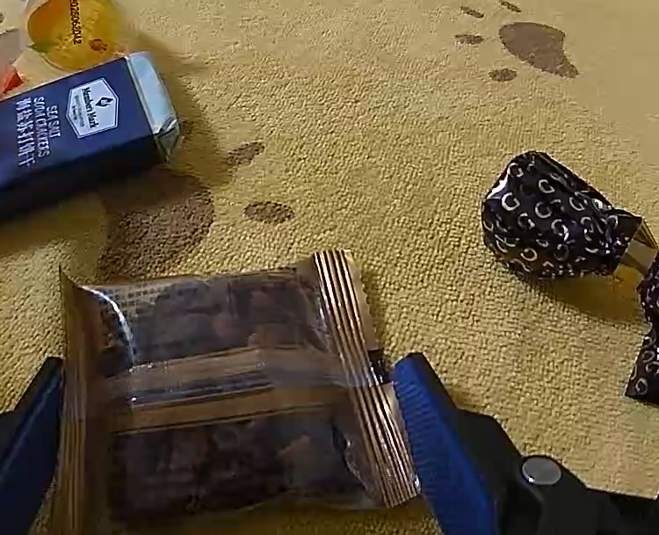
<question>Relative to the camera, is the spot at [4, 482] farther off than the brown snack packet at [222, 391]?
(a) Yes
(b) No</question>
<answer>b</answer>
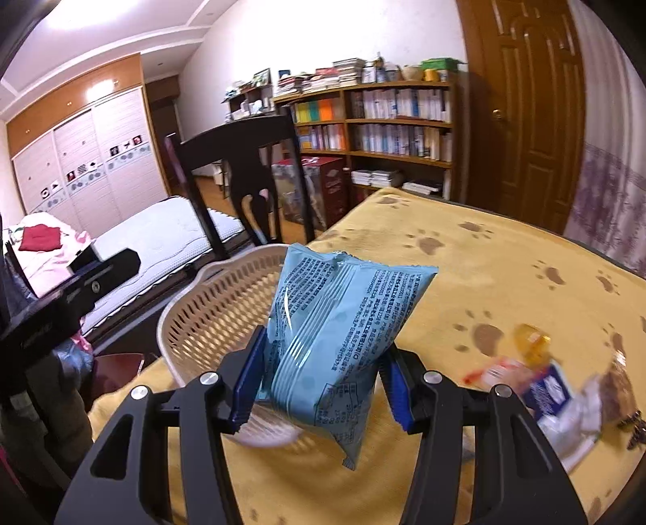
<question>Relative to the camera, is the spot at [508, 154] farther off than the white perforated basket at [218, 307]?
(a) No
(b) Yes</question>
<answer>b</answer>
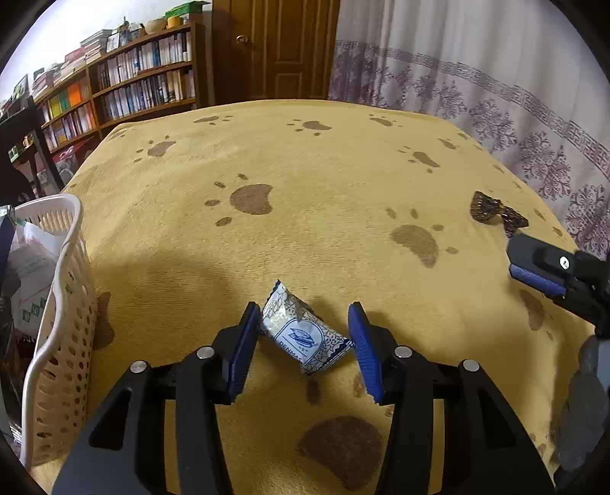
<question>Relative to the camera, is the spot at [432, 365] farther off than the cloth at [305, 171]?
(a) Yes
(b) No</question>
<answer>b</answer>
